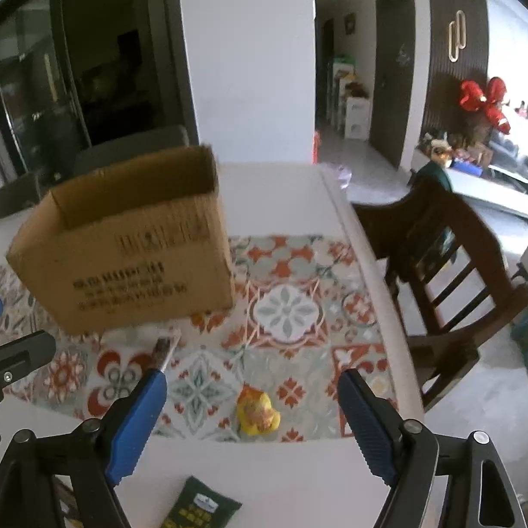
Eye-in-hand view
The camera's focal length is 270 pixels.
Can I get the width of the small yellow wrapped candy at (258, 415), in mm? About 36 mm.
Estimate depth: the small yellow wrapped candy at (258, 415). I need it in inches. About 8.4 in.
